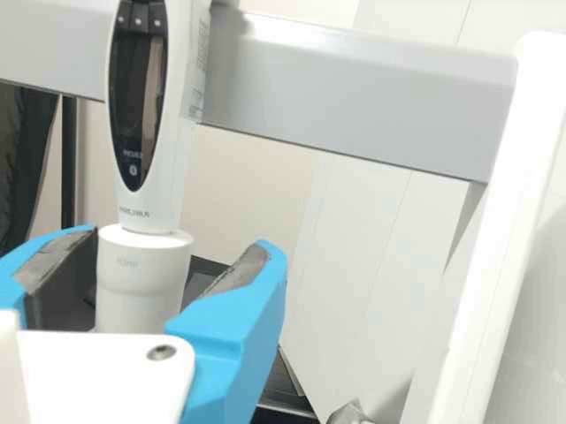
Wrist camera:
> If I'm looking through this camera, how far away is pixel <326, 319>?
around 0.393 m
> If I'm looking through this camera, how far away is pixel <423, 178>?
around 0.289 m
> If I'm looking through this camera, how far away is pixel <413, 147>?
around 0.159 m
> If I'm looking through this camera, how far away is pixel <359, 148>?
around 0.162 m
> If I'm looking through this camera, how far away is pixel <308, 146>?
around 0.166 m
